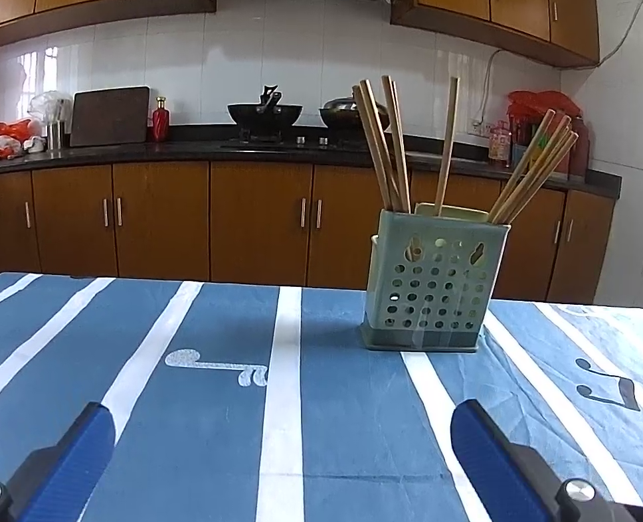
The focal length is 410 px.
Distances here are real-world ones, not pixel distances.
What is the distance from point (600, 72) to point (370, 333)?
226.6 centimetres

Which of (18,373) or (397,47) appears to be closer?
(18,373)

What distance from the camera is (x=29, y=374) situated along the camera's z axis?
11.54 inches

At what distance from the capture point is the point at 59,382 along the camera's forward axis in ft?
0.963

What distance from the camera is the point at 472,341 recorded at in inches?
16.56

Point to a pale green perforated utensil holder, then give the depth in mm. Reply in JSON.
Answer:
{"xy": [432, 293], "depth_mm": 396}

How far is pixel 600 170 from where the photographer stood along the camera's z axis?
70.49 inches

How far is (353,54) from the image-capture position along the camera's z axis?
1.887 metres

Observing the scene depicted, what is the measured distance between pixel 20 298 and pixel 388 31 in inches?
80.60

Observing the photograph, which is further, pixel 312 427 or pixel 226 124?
pixel 226 124

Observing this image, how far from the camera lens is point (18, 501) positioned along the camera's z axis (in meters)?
0.054

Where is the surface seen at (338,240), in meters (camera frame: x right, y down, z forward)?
(0.066, -0.079, 1.578)

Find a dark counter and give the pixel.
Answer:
(153, 140)

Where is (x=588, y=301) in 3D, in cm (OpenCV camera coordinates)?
(143.3, 18.4, 183.3)

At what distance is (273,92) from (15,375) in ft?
4.750

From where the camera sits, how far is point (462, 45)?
1927 mm

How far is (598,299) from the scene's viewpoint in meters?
1.795

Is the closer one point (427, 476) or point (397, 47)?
point (427, 476)

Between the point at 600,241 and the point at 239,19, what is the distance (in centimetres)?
211.5
